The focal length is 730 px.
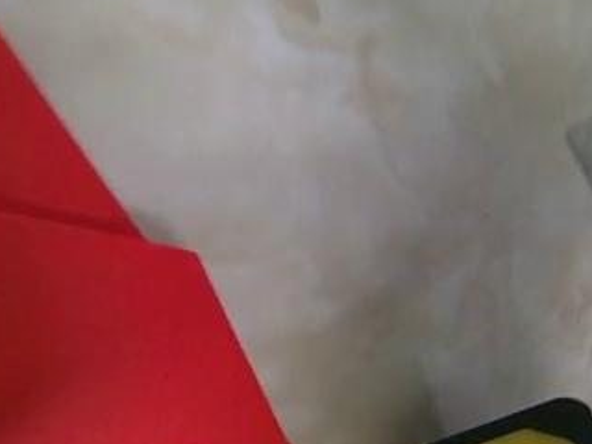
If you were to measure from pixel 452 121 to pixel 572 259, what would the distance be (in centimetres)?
7.5

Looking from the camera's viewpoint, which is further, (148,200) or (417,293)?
(417,293)

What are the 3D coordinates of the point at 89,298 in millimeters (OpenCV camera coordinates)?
(-35, 13, 119)

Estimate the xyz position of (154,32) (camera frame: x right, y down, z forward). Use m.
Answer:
(-0.025, -0.033, 0.126)

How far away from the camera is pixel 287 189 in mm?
150

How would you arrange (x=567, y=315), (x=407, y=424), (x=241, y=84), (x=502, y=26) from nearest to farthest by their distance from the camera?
1. (x=241, y=84)
2. (x=407, y=424)
3. (x=502, y=26)
4. (x=567, y=315)

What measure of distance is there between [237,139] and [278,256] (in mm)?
25

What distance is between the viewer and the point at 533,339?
8.65 inches

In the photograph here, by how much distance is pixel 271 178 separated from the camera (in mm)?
147

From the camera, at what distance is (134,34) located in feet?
0.404

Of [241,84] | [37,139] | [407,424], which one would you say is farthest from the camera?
[407,424]

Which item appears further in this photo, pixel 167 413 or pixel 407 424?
pixel 407 424

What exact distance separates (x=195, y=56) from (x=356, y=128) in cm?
4.5

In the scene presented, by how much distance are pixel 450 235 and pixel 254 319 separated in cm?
6.7

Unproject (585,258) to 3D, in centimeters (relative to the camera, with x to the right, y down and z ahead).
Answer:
(9.1, 1.1, 24.0)

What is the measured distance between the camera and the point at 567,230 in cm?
23.0

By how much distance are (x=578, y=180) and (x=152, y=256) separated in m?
0.157

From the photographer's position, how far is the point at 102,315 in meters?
0.121

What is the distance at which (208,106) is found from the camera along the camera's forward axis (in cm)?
13.5

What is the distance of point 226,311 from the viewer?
14.0 centimetres

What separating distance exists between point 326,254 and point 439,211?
0.041 m

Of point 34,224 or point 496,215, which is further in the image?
point 496,215

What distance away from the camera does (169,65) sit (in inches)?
5.06
